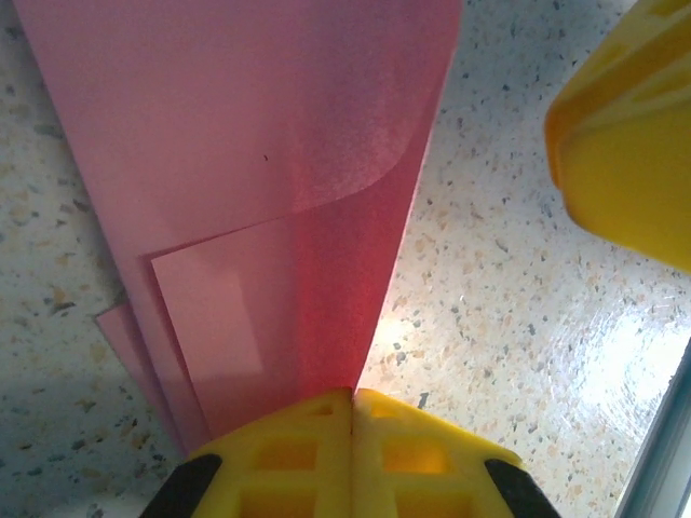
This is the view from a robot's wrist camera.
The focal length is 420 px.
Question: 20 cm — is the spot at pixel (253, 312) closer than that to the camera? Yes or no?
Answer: Yes.

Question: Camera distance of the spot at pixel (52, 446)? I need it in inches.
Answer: Close to 3.0 in.

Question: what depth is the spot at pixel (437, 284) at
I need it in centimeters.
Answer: Roughly 12.0 cm from the viewpoint.

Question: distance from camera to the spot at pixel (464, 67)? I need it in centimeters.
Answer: Depth: 13.0 cm.

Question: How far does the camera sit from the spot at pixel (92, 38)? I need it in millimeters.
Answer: Looks like 79 mm.

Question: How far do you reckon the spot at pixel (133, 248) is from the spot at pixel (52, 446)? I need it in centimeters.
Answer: Estimated: 3.9 cm.

